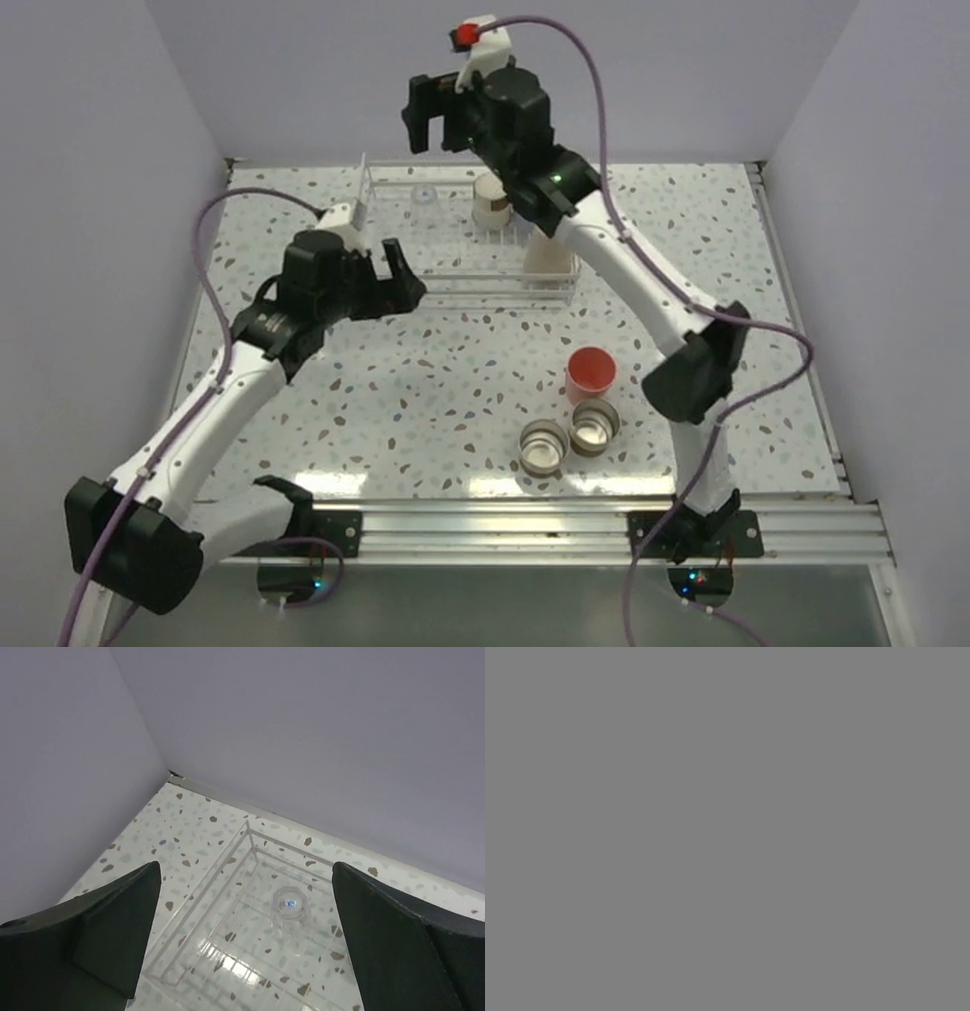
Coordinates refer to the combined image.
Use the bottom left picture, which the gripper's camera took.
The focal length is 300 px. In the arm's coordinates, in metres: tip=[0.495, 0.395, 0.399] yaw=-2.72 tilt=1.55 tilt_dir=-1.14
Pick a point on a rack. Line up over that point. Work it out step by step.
Rack: at (199, 898)
Spot straight below the gripper: (285, 999)
Error right in the picture ≈ -0.145 m
Error up in the picture ≈ 0.167 m
Picture right, in the arm's axes = (cos(yaw), sin(yaw)) = (cos(-2.72), sin(-2.72)) = (-0.912, -0.409)
Picture up, in the arm's axes = (-sin(yaw), cos(yaw)) = (0.409, -0.912)
Move = error right × picture right + error up × picture up = -0.145 × (-0.912, -0.409) + 0.167 × (0.409, -0.912) = (0.201, -0.093) m
Goal = tip + move = (0.495, 0.395) + (0.201, -0.093) = (0.696, 0.302) m
Length of the move = √(0.201² + (-0.093)²) = 0.221 m
Lined up to begin with (within 0.02 m)? 0.221 ≥ 0.02, so no
